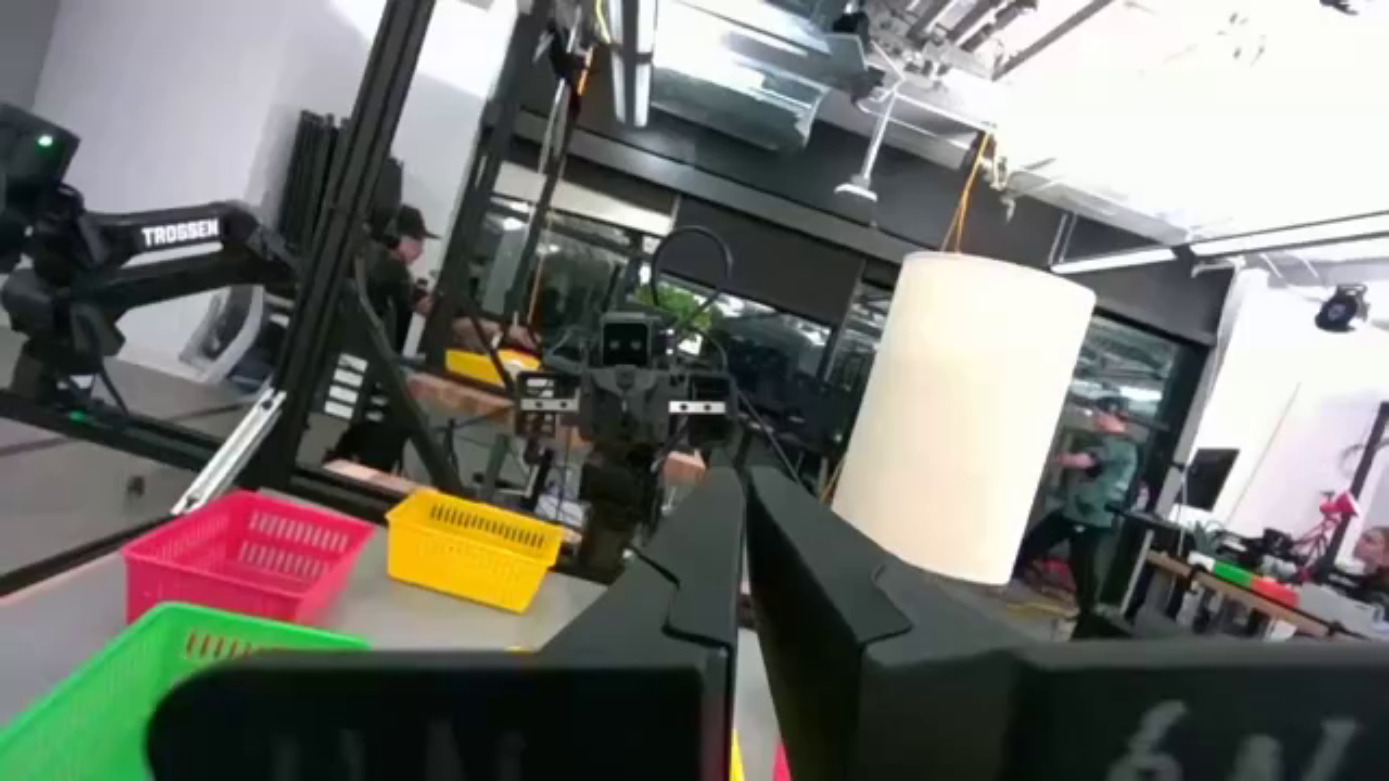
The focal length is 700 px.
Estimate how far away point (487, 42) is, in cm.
331.3
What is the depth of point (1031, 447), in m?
0.561
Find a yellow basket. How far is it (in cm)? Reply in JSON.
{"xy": [474, 552], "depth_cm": 61.9}
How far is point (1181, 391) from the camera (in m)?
3.806
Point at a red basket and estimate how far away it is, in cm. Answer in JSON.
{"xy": [252, 556], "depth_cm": 55.1}
